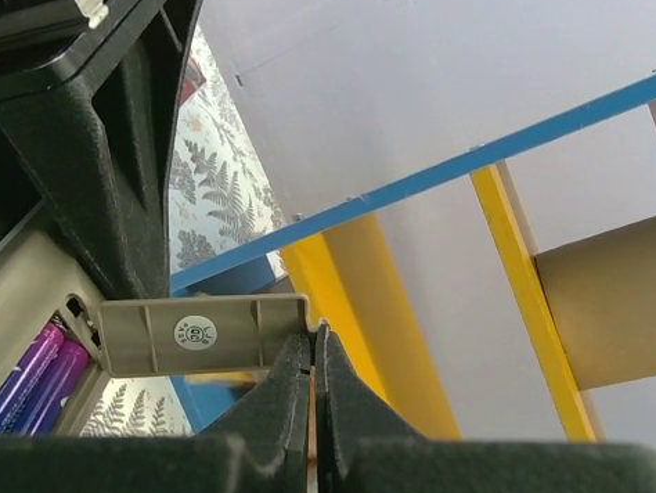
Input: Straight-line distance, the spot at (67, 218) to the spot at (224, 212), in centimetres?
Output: Around 45 centimetres
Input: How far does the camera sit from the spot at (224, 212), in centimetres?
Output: Around 57 centimetres
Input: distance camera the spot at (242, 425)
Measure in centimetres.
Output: Around 8 centimetres
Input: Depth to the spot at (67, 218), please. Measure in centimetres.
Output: Around 13 centimetres
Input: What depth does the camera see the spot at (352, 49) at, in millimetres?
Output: Around 652 millimetres
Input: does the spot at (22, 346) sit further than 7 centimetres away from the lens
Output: Yes
